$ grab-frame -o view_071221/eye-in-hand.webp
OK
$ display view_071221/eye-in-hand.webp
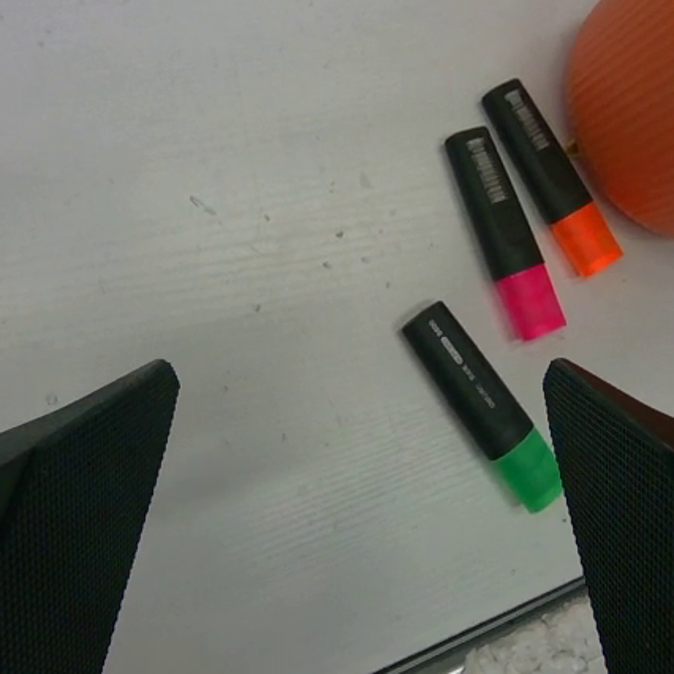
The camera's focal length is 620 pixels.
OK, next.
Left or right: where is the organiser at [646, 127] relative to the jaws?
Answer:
right
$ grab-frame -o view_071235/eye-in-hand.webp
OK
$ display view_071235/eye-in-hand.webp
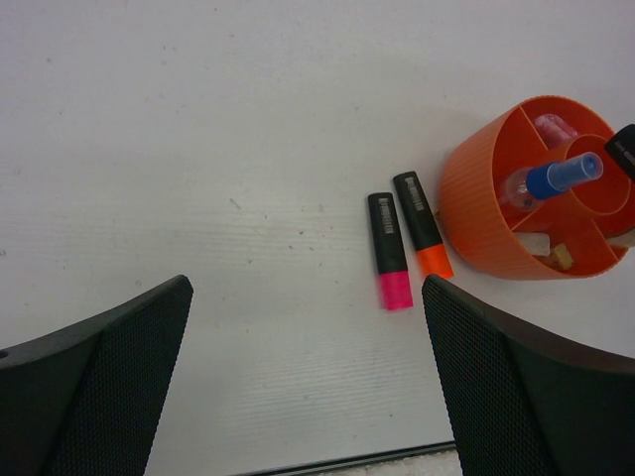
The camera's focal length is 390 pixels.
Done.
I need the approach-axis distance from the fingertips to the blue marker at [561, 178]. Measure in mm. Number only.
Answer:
106
